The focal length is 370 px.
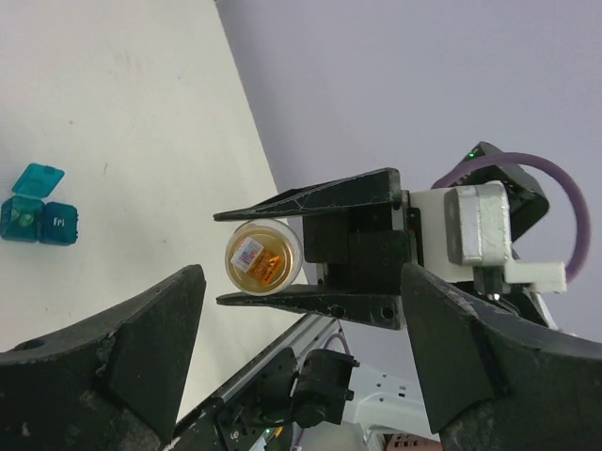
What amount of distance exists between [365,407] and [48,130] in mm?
475

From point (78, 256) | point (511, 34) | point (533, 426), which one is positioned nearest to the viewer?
point (533, 426)

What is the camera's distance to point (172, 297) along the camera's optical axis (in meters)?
0.113

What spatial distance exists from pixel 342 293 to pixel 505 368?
0.165 metres

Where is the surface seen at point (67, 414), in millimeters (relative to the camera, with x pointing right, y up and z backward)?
(-42, -33, -63)

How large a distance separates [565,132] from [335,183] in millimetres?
541

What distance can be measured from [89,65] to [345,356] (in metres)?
0.492

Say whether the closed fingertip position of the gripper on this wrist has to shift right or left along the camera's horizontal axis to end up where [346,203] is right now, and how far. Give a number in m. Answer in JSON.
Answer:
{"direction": "right", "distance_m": 0.028}

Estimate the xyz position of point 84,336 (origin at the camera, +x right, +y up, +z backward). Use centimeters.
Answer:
(-4.8, -2.4, -7.9)

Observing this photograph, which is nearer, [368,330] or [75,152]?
[75,152]

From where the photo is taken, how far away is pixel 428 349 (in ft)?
0.379

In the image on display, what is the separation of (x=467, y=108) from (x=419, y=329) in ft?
2.027

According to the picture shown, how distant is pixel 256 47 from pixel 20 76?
512 millimetres

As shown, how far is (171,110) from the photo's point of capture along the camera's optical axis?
549mm

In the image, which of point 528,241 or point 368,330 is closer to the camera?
point 528,241

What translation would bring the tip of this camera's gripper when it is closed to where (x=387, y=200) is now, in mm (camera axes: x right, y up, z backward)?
(51, 34, -71)

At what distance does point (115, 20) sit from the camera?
502 millimetres

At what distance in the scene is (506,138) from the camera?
24.49 inches

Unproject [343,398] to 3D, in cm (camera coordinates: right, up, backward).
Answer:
(4.5, -21.1, -44.2)

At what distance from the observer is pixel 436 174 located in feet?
2.230

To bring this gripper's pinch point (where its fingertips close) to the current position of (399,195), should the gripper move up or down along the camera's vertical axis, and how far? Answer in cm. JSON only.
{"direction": "up", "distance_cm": 3.7}

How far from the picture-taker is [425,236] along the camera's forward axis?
23.2 centimetres

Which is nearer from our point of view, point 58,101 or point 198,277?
point 198,277

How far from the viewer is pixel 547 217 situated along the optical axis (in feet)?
2.058

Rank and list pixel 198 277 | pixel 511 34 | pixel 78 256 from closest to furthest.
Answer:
pixel 198 277, pixel 78 256, pixel 511 34

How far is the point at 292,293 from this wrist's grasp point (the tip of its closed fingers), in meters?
0.094

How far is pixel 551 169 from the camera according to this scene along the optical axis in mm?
216
